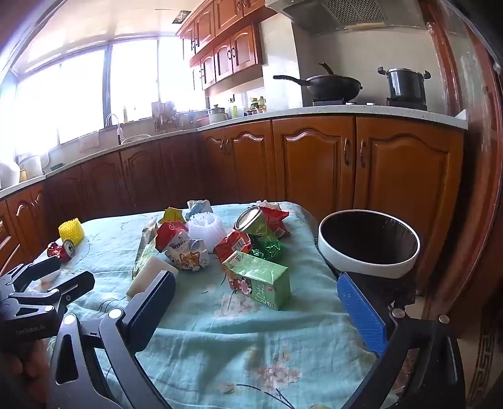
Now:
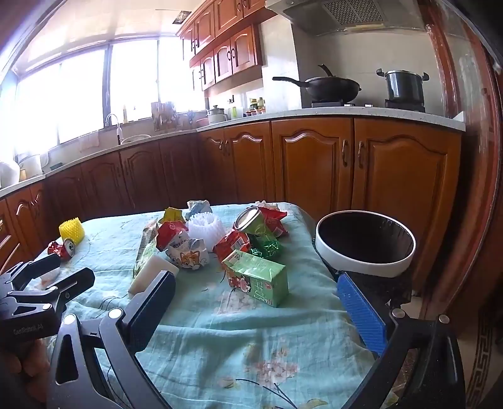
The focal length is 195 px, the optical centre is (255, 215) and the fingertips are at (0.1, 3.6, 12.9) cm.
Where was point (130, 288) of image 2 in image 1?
[129, 289]
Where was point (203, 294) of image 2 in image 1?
[203, 297]
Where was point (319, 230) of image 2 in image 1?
[322, 230]
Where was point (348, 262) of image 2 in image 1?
[351, 263]
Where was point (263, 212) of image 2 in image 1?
[265, 212]
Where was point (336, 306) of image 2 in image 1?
[339, 309]
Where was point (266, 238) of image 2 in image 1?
[267, 238]
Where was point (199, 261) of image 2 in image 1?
[199, 262]
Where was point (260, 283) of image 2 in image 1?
[262, 286]
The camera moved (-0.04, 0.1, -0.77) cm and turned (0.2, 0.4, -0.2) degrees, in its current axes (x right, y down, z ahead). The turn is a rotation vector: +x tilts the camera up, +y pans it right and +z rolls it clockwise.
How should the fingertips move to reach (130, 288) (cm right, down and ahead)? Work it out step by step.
Same point in image 1: (129, 289)
Lens distortion: too large to triangulate
Estimated depth ~ 20.7 cm
Right of the camera ~ -16.6 cm
Down from the camera ~ 9.7 cm
Offset = (right, down, depth) - fingertips = (-16.6, 9.7, 20.7) - (0.1, 3.6, 12.9) = (-16.7, 6.1, 7.8) cm
Between the fingers? no
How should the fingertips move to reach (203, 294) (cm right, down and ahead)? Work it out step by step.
Same point in image 1: (203, 297)
Lens distortion: small
Corrected for the turn = (203, 297) rotated by (-0.2, -0.4, 0.2) degrees = (201, 298)
Parallax in y = 298 - 294 = 4 px, too small to triangulate
Estimated depth ~ 25.0 cm
Right of the camera ~ -7.3 cm
Down from the camera ~ 11.1 cm
Offset = (right, down, depth) - fingertips = (-7.3, 11.1, 25.0) - (0.1, 3.6, 12.9) = (-7.4, 7.5, 12.1) cm
Between the fingers? no
